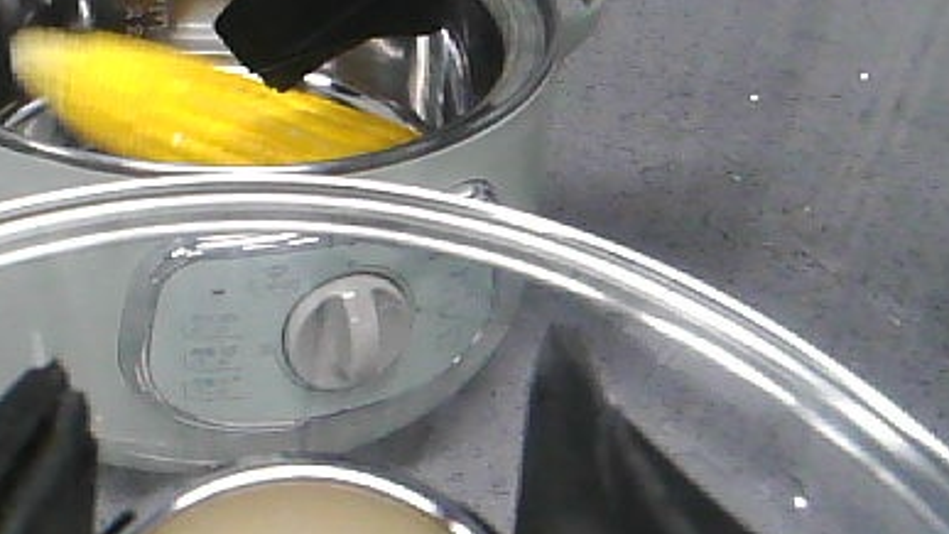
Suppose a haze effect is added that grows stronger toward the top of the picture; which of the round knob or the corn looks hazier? the corn
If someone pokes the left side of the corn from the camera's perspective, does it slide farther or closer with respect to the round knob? closer
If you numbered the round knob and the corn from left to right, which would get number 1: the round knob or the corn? the corn
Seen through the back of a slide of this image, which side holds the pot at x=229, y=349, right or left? right
